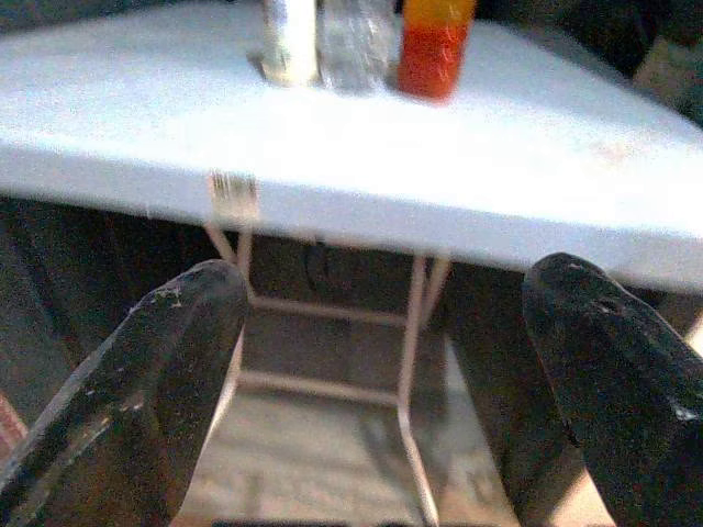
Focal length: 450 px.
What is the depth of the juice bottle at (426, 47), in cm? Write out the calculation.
True span ≈ 5.4 cm
Edge pixels: (401, 45), (463, 52)
Span in the image = √((463 − 401)² + (52 − 45)²) = 62 px
Depth = focal length × true span ÷ span in the image = 450 × 5.4 ÷ 62 = 39.2 cm
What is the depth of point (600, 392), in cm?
7.3
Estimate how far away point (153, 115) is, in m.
0.329
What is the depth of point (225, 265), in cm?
9.4
